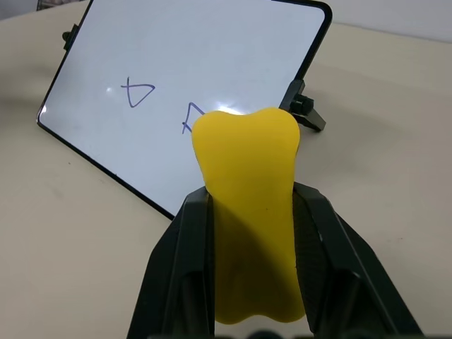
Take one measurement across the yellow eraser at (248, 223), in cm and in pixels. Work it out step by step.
Real size ≈ 6.5 cm
Opposite edges: (245, 114), (251, 315)
Apparent size = sqrt((251 - 245)^2 + (315 - 114)^2) = 201 px
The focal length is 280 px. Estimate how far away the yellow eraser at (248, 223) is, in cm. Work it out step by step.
Depth = focal length * real size / apparent size = 280 * 6.5 / 201 = 9.1 cm
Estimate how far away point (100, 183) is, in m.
0.265
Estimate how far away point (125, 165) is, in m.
0.263
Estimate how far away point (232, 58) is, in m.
0.234
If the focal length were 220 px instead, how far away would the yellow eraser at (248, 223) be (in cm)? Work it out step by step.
Depth = focal length * real size / apparent size = 220 * 6.5 / 201 = 7.1 cm
